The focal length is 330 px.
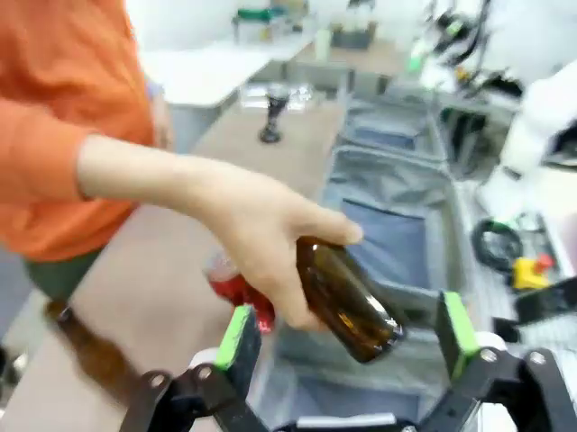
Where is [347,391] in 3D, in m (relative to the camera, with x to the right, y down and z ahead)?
(0.069, 0.199, 0.341)

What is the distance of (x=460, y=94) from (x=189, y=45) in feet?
6.121

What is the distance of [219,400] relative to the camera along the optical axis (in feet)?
0.268

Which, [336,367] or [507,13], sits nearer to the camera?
[336,367]

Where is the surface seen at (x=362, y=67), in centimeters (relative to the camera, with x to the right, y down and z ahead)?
(40.4, -83.3, 161.5)

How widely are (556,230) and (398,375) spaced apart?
73.4 cm

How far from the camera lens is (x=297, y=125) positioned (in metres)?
0.825

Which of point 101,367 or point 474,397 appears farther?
point 101,367

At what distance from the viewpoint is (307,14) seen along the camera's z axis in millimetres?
2215

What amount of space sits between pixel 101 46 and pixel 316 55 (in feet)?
4.903

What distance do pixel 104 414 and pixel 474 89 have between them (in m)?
2.065

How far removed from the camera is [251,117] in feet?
2.801

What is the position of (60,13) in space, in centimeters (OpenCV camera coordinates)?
(-31.0, -28.3, 29.8)

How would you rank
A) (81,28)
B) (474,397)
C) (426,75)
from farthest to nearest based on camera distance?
(426,75), (81,28), (474,397)

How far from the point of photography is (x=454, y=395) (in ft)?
0.228

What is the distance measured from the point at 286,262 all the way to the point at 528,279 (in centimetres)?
66.3

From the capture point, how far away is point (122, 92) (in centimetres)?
43.6

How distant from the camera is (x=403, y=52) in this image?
2.065 metres

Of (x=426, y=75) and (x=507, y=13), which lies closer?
(x=426, y=75)

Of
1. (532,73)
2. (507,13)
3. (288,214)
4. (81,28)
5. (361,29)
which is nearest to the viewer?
(288,214)

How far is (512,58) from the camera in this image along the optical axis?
7.867 feet

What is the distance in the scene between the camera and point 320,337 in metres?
0.335

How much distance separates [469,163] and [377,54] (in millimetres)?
914
